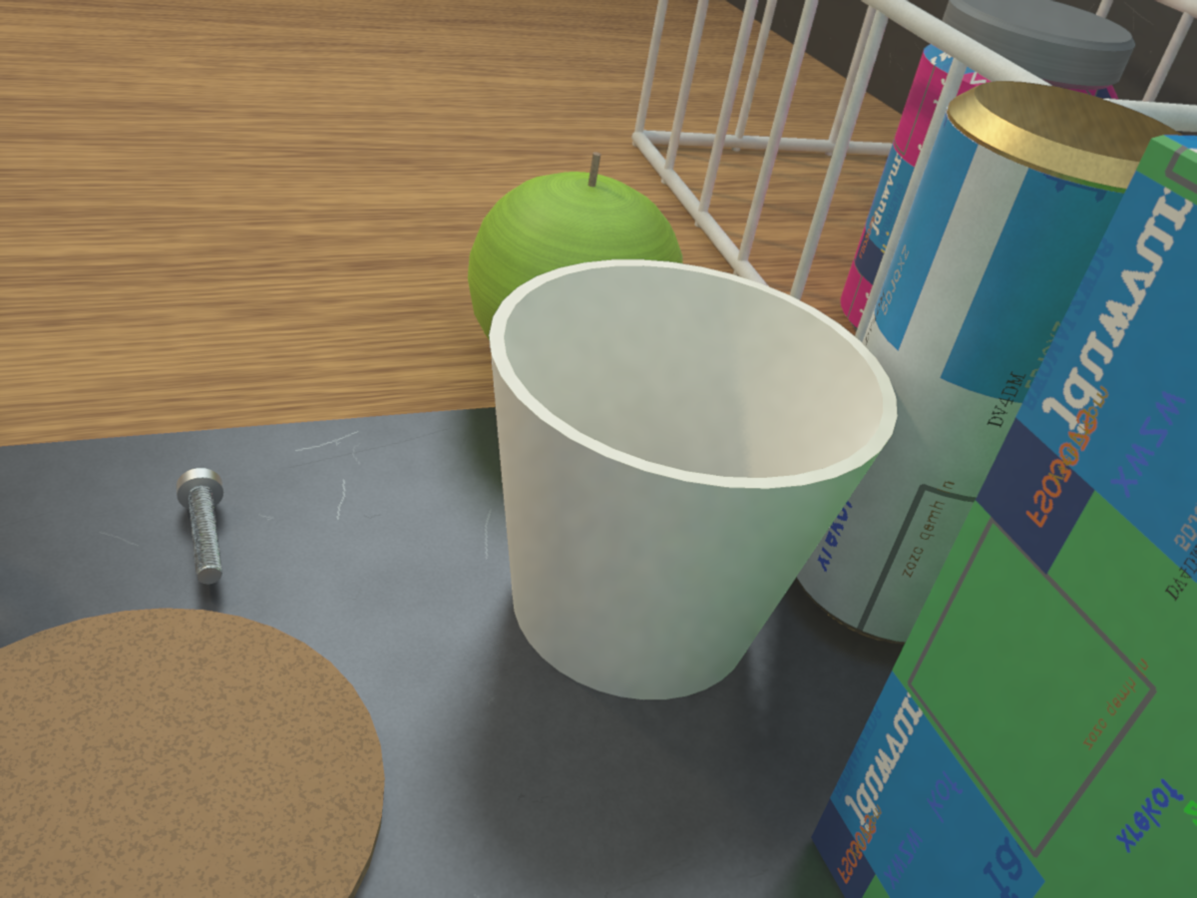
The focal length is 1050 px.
Work out how far the spot at pixel (1079, 256) is from the camera's viewpoint.
Options: 0.13 m | 0.21 m | 0.09 m
0.21 m

Work out how far the can at (971, 326) is from the camera's viewpoint.
Options: 0.22 m | 0.51 m | 0.34 m
0.22 m

Work out how far the bolt at (200, 506) is from the camera's viewpoint.
Options: 0.17 m | 0.26 m | 0.11 m
0.26 m

